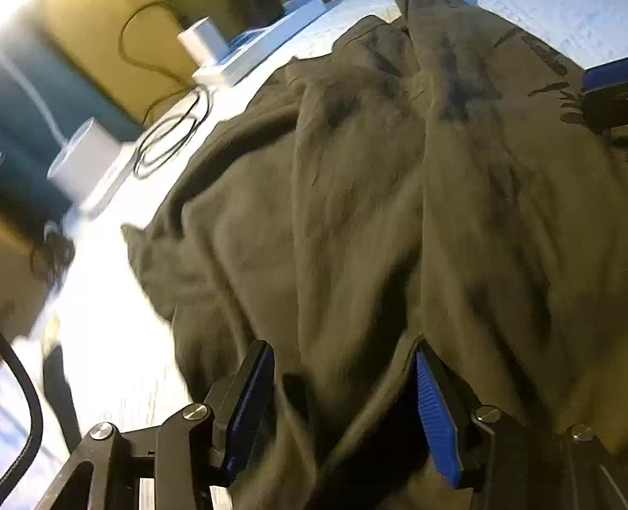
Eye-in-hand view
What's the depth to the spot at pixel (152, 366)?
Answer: 184 mm
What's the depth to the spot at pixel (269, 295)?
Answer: 151 mm
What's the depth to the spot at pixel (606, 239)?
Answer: 87 mm
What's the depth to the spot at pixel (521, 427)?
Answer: 61 mm
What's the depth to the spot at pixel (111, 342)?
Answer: 211 mm
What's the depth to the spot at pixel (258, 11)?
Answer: 316 mm
